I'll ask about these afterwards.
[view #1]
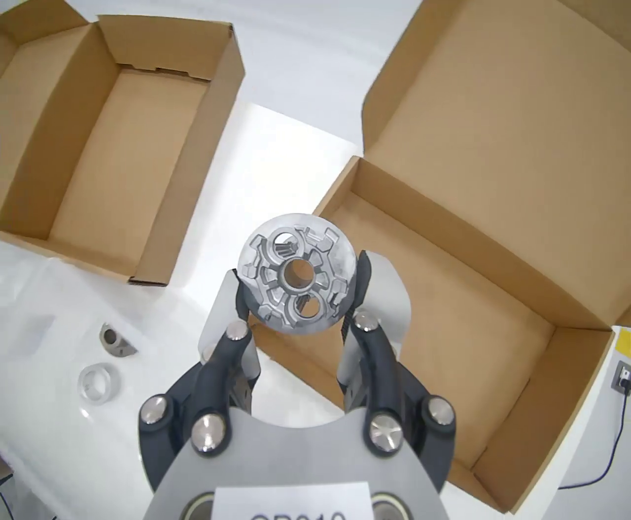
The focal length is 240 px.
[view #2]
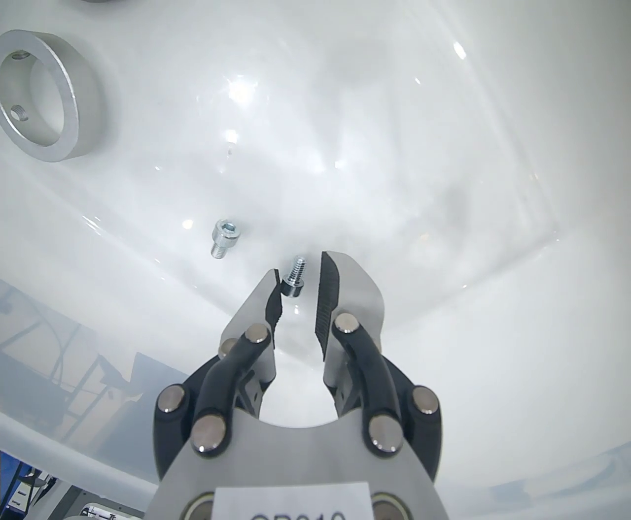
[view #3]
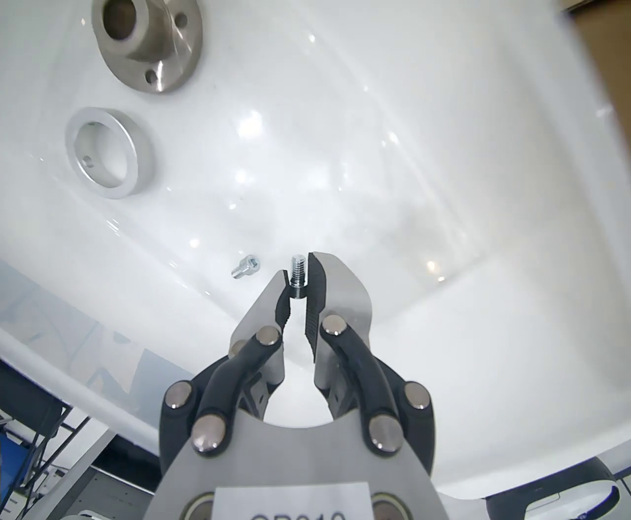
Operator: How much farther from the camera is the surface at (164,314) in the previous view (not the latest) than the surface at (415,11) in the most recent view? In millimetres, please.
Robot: 77mm
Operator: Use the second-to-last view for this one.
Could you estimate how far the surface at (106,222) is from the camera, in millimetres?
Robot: 143mm
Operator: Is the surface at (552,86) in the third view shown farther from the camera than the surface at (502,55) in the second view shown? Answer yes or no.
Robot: Yes
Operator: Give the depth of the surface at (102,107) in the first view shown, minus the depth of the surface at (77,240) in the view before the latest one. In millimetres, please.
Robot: 178mm
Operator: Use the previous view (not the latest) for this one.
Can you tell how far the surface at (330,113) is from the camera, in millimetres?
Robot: 99mm
